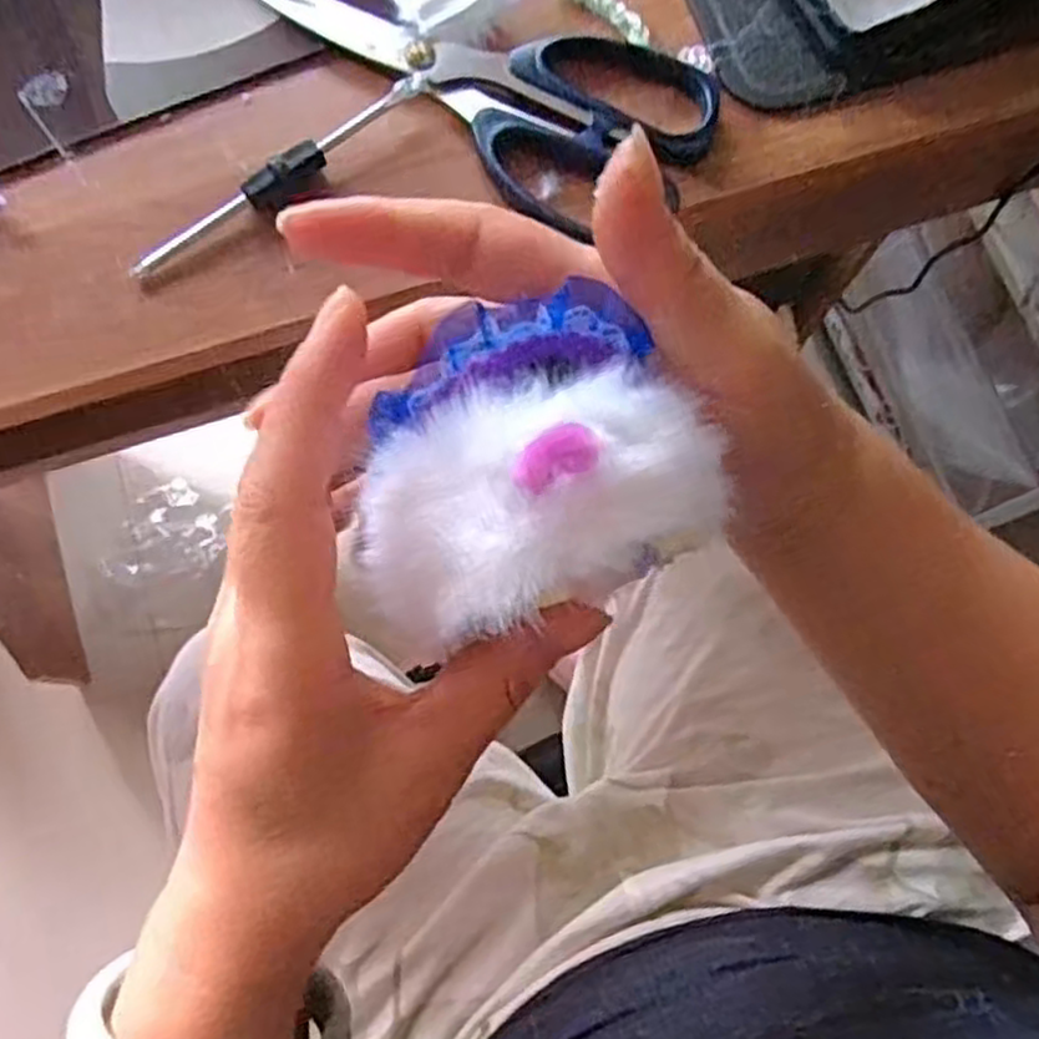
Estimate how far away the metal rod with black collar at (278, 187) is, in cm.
31.4
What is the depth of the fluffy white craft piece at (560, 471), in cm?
19.0
